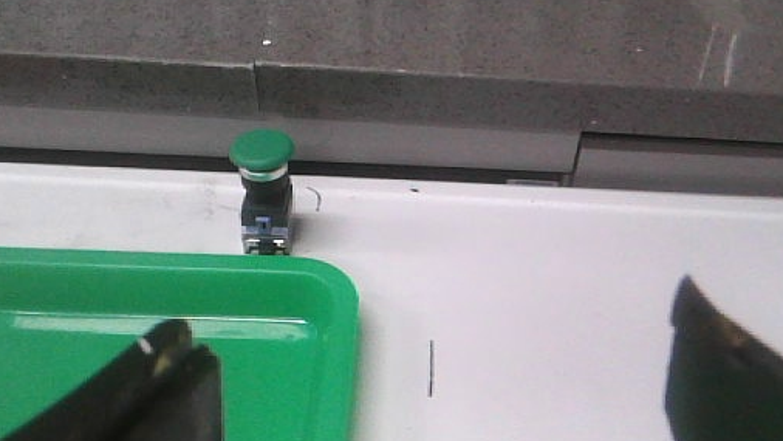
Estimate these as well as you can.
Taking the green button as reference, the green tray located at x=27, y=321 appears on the left side in the photo.
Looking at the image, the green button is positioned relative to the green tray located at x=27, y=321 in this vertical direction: up.
